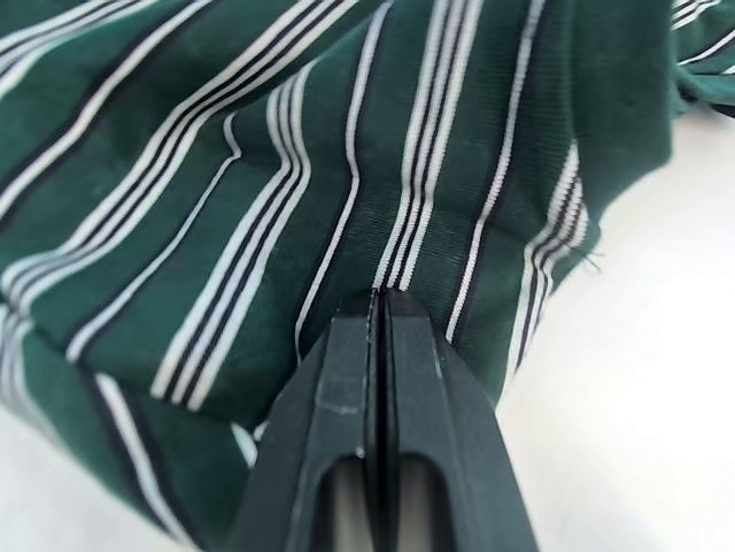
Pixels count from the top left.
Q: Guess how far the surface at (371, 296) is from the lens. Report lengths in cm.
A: around 8.8 cm
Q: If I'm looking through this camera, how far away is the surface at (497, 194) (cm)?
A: around 9.5 cm
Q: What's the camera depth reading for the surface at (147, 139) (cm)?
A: around 10.4 cm
